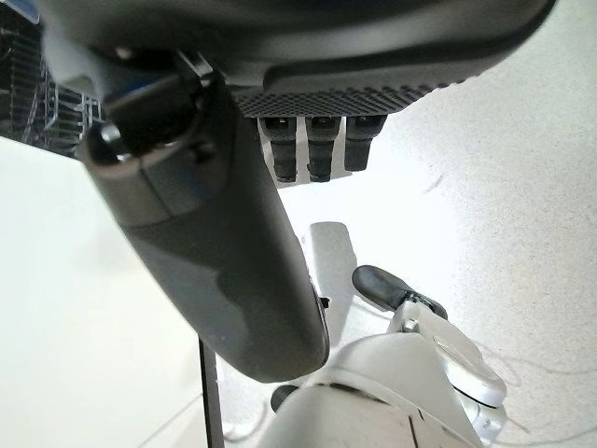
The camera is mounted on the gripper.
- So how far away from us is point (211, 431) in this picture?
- The camera is 0.628 m from point (211, 431).
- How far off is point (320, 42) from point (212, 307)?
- About 0.057 m apart.
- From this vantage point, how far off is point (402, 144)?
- Estimated at 0.651 m.
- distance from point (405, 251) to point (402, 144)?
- Approximately 0.248 m.
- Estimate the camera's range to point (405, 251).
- About 0.633 m.
